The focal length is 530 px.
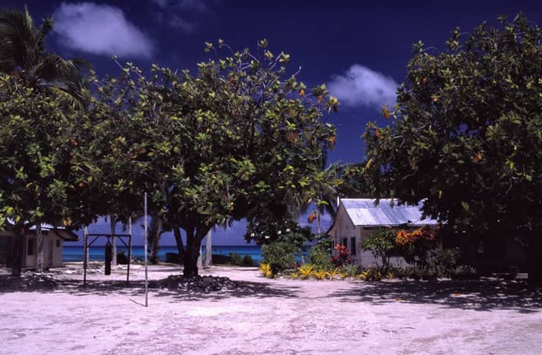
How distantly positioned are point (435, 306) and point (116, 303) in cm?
938

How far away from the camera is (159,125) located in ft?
62.3

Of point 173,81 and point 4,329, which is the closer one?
point 4,329

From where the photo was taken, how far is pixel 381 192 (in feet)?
64.1

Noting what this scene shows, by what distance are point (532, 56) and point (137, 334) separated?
1383 cm

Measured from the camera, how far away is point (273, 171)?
1845cm

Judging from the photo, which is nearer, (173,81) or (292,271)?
(173,81)

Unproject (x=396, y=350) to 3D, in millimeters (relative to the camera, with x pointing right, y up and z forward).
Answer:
(2111, -2898, 8909)

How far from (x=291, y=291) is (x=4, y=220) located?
1087 cm

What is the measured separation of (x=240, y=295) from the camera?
18784mm

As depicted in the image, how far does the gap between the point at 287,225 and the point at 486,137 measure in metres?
24.5

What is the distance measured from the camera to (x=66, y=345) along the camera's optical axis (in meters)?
9.14

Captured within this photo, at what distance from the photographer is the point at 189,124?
18757 mm

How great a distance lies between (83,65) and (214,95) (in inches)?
523

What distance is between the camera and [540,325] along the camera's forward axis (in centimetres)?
1128

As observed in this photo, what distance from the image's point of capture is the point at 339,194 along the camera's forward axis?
131 feet

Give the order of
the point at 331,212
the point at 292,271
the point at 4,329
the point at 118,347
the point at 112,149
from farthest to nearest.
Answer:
the point at 331,212 > the point at 292,271 > the point at 112,149 > the point at 4,329 > the point at 118,347

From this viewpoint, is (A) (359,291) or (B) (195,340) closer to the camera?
(B) (195,340)

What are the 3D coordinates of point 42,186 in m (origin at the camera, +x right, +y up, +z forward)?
(-8.21, -0.34, 19.03)

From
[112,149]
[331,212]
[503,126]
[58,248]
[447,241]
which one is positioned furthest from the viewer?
[331,212]

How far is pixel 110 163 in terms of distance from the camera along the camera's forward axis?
18.3 m

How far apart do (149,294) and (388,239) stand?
40.1 ft

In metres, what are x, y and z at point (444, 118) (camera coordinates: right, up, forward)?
(5.47, 1.87, 16.78)
